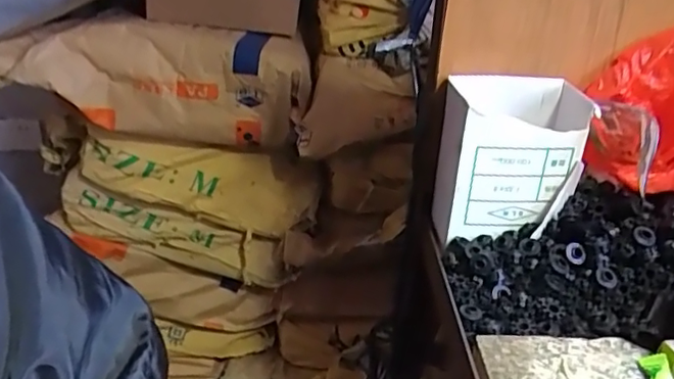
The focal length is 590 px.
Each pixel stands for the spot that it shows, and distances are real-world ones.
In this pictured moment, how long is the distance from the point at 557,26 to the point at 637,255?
0.806ft

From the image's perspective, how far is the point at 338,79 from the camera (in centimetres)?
108.0

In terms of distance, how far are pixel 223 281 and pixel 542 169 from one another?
0.88 m

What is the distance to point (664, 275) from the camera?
1.572 ft

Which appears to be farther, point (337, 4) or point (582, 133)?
point (337, 4)

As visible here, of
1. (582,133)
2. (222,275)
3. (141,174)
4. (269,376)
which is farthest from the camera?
(269,376)

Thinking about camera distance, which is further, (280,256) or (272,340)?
(272,340)

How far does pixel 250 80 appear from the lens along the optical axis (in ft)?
3.31

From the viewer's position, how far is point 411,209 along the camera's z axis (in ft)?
2.19

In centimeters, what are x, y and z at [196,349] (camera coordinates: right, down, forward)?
(-31.7, 36.2, 132.9)

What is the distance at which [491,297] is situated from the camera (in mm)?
497

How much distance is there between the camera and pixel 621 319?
0.46 metres

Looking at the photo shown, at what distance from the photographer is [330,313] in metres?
1.27

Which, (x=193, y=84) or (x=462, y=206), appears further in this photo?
(x=193, y=84)

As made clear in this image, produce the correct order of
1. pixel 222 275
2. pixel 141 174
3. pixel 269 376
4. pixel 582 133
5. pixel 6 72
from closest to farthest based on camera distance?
pixel 582 133
pixel 6 72
pixel 141 174
pixel 222 275
pixel 269 376

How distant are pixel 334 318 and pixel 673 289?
88.2cm

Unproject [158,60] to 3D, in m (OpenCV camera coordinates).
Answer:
(-0.302, -0.218, 1.005)

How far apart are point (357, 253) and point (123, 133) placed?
501mm

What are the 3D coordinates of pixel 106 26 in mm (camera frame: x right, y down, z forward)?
(-392, -278, 1011)

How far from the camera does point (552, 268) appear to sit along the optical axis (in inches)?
19.97

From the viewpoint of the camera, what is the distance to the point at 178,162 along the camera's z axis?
3.638ft

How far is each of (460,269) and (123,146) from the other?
78.3cm

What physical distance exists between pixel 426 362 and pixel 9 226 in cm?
61.6
